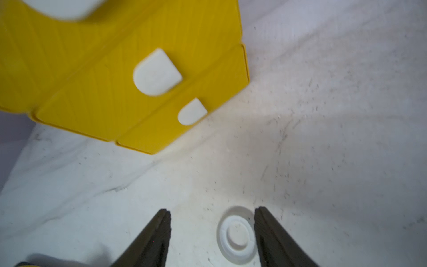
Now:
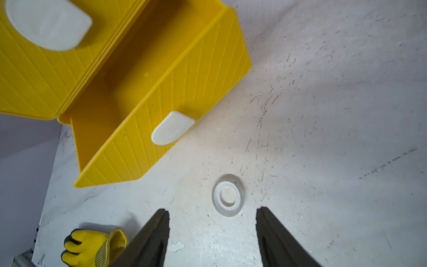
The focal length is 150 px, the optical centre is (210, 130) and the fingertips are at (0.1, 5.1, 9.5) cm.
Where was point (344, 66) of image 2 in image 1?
[372, 98]
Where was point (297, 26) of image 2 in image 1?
[318, 54]
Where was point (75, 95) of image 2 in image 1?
[61, 82]
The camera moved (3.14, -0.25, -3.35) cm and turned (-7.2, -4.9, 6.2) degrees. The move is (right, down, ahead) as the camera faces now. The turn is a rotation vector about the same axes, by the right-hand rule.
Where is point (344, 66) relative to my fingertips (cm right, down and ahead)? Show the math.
Same point in image 1: (372, 98)
Lens distortion: small
Corrected for the turn = (372, 98) rotated by (7.2, 4.9, -6.2) degrees = (405, 52)
Disparity in x = 405 − 344 = 61 px
Pixels from centre = 405 − 210 = 195 px
Depth = (focal length × move right − pixels from centre × move ahead) ÷ disparity = (150 × 3.14 − 195 × (-3.35)) ÷ 61 = (471 − (-653.25)) ÷ 61 = 1124.25 ÷ 61 = 18.4 cm
Right of the camera ≈ 16.4 cm
Down from the camera ≈ -7.3 cm
From the fingertips = (right, down, depth) − fingertips = (16.4, -7.3, 18.4) − (0.1, 5.1, 9.5) = (16.3, -12.4, 8.9) cm
Is that point where the fingertips would close? no
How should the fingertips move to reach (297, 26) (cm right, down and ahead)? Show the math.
Same point in image 1: (318, 54)
Lens distortion: small
Corrected for the turn = (318, 54) rotated by (7.2, 4.9, -6.2) degrees = (338, 8)
Disparity in x = 338 − 297 = 41 px
Pixels from centre = 338 − 210 = 128 px
Depth = (focal length × move right − pixels from centre × move ahead) ÷ disparity = (150 × 3.14 − 128 × (-3.35)) ÷ 41 = (471 − (-428.8)) ÷ 41 = 899.8 ÷ 41 = 21.9 cm
Right of the camera ≈ 12.6 cm
Down from the camera ≈ -14.1 cm
From the fingertips = (right, down, depth) − fingertips = (12.6, -14.1, 21.9) − (0.1, 5.1, 9.5) = (12.5, -19.2, 12.4) cm
Is that point where the fingertips would close? no
